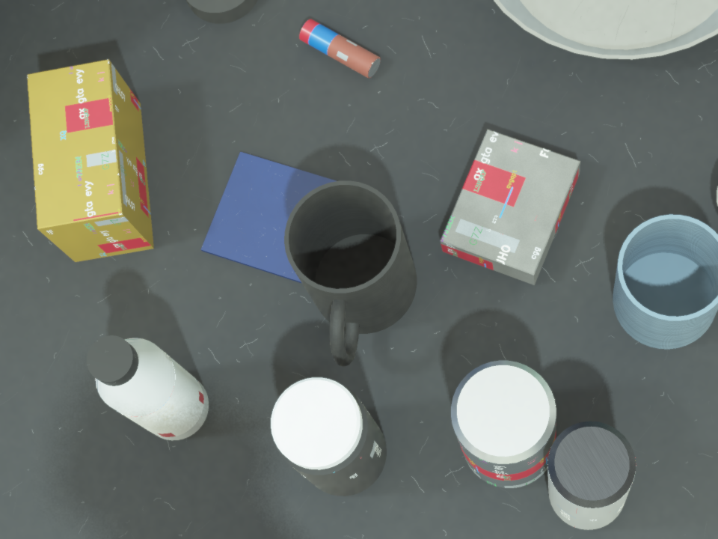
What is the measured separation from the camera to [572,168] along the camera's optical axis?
1012 millimetres

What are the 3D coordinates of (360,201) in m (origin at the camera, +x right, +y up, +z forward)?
(0.001, 0.048, 0.969)

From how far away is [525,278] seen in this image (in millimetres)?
1010

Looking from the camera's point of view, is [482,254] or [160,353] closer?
[160,353]

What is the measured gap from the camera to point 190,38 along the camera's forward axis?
1.115m

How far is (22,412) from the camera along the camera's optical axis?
3.428ft

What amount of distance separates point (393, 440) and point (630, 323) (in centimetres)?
18.7

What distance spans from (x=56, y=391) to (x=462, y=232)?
0.327m

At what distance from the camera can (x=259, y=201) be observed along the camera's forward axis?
1.063 metres

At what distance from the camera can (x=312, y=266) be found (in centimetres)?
102.4

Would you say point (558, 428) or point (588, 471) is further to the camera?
point (558, 428)

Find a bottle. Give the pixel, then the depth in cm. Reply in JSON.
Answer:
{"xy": [148, 386], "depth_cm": 90.5}

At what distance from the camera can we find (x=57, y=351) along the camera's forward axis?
1.055 meters

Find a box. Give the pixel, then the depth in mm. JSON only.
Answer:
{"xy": [510, 206], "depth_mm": 1010}

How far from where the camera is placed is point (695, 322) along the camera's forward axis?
92.8cm

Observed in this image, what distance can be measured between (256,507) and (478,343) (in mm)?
199

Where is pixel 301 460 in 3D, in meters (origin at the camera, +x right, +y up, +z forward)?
(-0.036, -0.120, 0.872)

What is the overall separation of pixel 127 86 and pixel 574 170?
0.346 meters

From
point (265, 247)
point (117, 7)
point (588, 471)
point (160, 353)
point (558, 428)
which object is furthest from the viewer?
point (117, 7)
